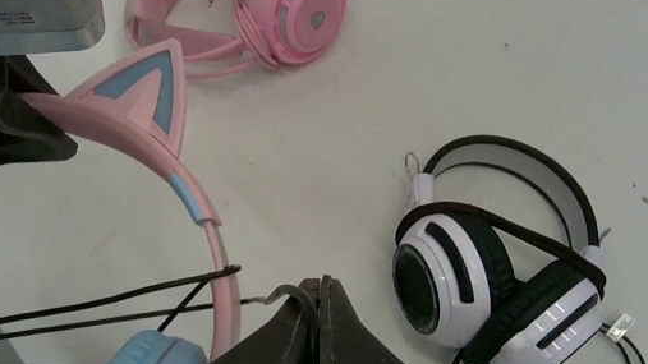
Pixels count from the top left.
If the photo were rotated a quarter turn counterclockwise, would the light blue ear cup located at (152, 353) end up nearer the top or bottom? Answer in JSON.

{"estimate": "bottom"}

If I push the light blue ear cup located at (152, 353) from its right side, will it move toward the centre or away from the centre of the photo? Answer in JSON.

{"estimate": "away from the centre"}

